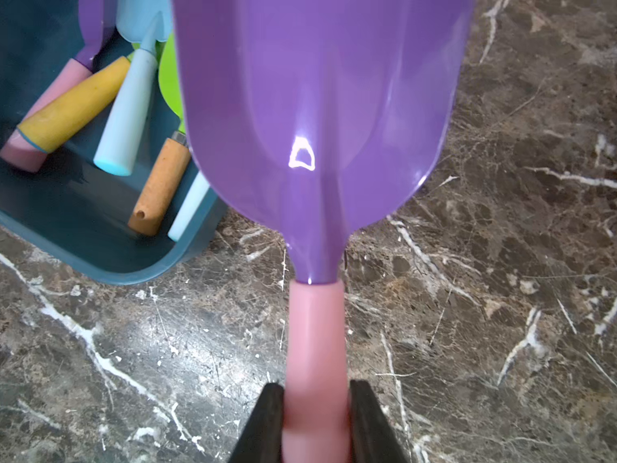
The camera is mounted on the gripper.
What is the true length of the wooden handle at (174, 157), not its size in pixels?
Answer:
Maybe 3 inches.
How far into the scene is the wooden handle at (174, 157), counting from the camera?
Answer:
The wooden handle at (174, 157) sits about 9 inches away.
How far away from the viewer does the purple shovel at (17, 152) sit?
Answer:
9 inches from the camera.
